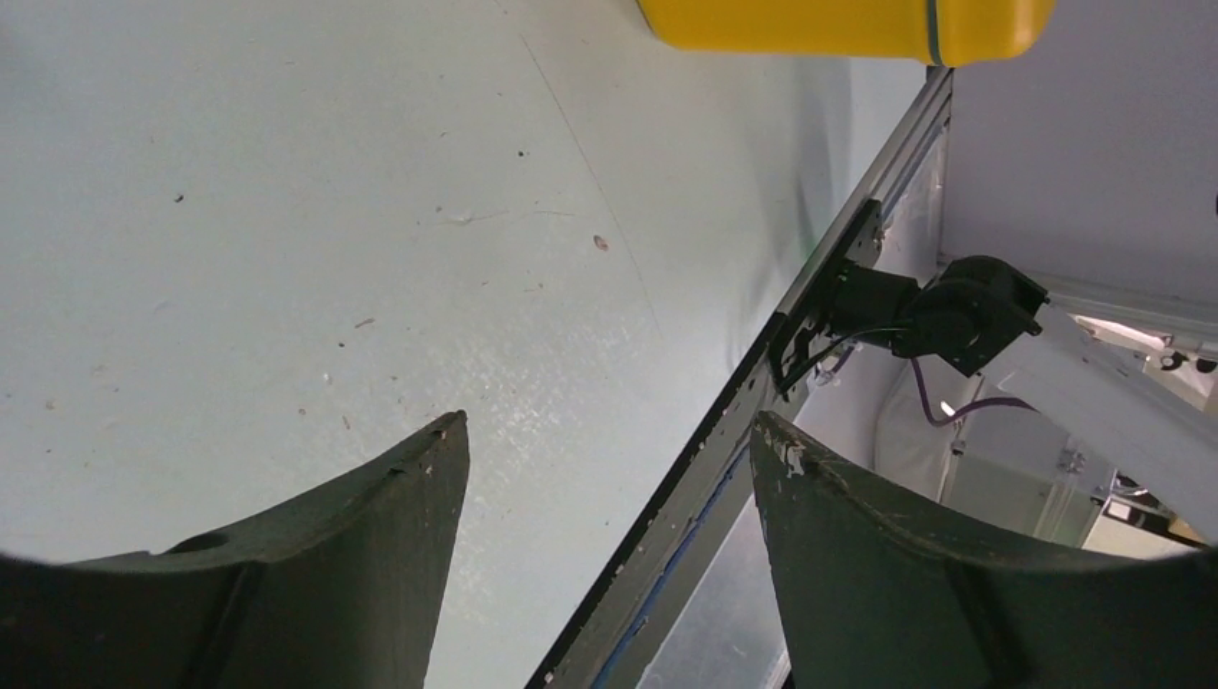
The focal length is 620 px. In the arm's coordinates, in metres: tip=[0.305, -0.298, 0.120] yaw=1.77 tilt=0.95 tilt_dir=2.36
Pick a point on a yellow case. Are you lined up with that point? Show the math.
Yellow case: at (941, 32)
Going straight down, the gripper lands at: (367, 319)
Gap right in the picture ~ 0.155 m
Gap up in the picture ~ 0.093 m
Picture right, in the arm's axes = (cos(yaw), sin(yaw)) = (cos(1.77), sin(1.77)) = (-0.198, 0.980)
Picture up, in the arm's axes = (-sin(yaw), cos(yaw)) = (-0.980, -0.198)
Move = gap right * picture right + gap up * picture up = 0.155 * (-0.198, 0.980) + 0.093 * (-0.980, -0.198) = (-0.122, 0.133) m
New position = tip + move = (0.305, -0.298) + (-0.122, 0.133) = (0.183, -0.165) m
Distance to move = sqrt((-0.122)**2 + 0.133**2) = 0.180 m
Lined up (within 0.02 m)? 0.180 >= 0.02, so no
